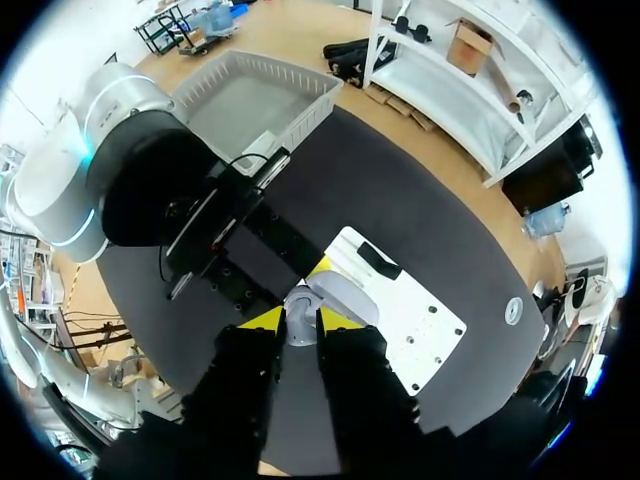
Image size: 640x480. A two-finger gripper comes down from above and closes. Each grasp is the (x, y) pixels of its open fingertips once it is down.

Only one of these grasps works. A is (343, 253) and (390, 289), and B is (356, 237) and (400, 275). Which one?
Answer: B

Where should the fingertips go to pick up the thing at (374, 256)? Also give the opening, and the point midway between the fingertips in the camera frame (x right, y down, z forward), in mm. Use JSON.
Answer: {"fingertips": [[367, 273], [383, 250]], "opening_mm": 42, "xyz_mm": [99, 42, 299]}

